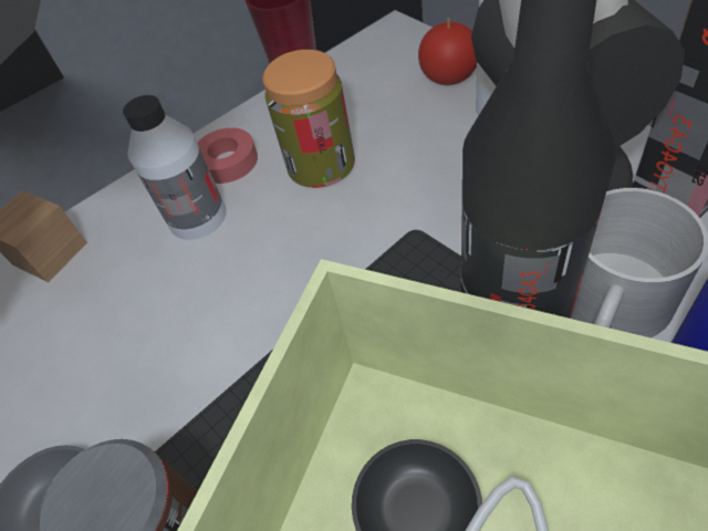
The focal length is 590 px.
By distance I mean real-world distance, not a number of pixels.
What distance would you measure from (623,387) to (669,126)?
23.2 centimetres

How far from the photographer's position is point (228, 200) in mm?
584

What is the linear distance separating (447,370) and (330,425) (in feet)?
0.308

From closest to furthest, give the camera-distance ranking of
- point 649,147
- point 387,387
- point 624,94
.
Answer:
1. point 624,94
2. point 387,387
3. point 649,147

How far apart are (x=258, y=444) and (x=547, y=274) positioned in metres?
0.184

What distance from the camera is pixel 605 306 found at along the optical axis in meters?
0.379

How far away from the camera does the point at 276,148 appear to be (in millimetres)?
622

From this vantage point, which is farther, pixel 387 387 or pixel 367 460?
pixel 387 387

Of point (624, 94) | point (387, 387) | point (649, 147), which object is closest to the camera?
point (624, 94)

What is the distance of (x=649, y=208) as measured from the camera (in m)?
0.429

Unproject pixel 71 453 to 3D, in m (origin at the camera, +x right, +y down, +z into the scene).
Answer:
(-0.201, 0.133, 0.419)

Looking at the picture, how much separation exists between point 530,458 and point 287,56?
380mm

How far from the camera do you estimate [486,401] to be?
0.415 meters

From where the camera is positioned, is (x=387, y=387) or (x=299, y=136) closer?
(x=387, y=387)

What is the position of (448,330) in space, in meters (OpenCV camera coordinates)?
(0.058, 0.039, 0.359)

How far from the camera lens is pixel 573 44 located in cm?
24.2

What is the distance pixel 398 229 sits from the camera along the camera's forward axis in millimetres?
531

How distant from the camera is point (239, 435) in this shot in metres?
0.302

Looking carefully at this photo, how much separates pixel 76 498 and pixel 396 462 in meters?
0.193

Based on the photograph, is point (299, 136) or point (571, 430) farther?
point (299, 136)

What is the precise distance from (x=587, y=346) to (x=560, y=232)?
6.6 centimetres

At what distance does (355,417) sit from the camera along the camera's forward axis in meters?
0.423

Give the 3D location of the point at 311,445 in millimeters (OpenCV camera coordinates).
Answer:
(-29, 123, 403)
